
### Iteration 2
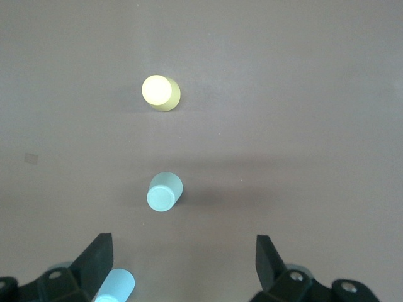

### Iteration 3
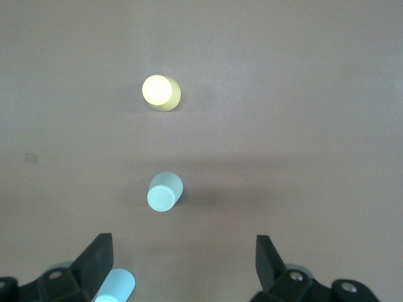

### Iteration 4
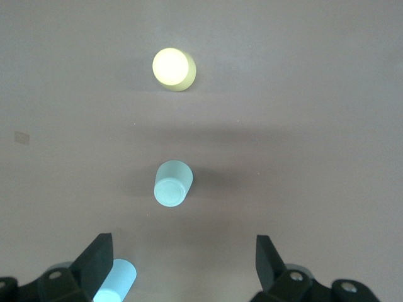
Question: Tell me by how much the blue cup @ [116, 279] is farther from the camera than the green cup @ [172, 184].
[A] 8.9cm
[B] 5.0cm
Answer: [A] 8.9cm

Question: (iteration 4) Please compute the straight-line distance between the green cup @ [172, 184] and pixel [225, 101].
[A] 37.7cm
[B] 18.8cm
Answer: [B] 18.8cm

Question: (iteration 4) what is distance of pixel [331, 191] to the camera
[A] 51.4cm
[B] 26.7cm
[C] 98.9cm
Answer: [A] 51.4cm

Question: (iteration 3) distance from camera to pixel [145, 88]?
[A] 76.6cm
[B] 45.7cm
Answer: [B] 45.7cm

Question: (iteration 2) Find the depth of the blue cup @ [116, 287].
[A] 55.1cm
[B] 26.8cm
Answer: [A] 55.1cm

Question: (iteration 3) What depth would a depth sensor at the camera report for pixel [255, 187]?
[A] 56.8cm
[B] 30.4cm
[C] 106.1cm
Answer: [A] 56.8cm

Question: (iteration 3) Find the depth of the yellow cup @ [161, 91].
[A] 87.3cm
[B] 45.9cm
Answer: [B] 45.9cm

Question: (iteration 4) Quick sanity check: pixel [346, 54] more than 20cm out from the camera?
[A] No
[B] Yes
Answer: [B] Yes

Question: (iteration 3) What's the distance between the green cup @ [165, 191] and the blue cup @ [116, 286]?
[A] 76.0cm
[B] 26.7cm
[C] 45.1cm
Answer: [B] 26.7cm

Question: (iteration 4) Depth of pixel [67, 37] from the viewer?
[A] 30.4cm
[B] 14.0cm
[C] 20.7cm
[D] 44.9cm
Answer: [D] 44.9cm

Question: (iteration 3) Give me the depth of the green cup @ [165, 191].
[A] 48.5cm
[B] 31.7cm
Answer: [A] 48.5cm

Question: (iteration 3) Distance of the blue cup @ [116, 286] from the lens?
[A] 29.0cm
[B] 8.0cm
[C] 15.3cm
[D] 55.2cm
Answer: [D] 55.2cm

